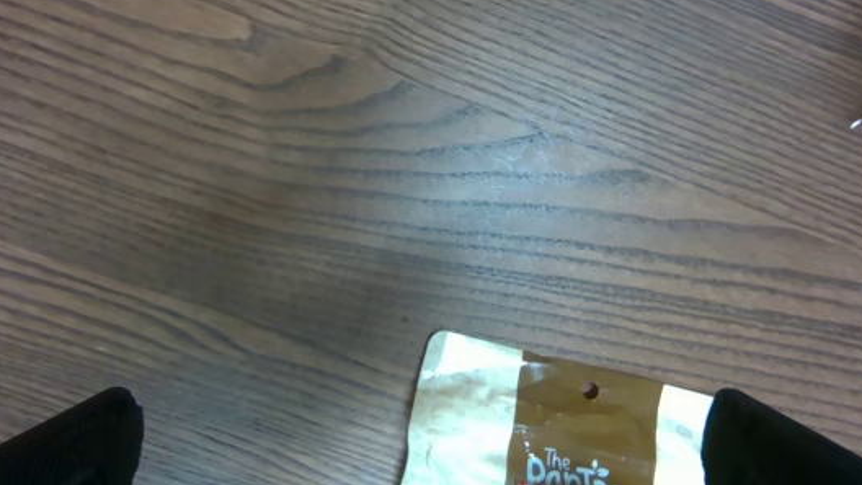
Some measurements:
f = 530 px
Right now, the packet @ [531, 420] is 16.9 centimeters from the gripper tips.
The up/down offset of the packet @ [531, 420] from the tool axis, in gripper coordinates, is 11.4 centimeters down.
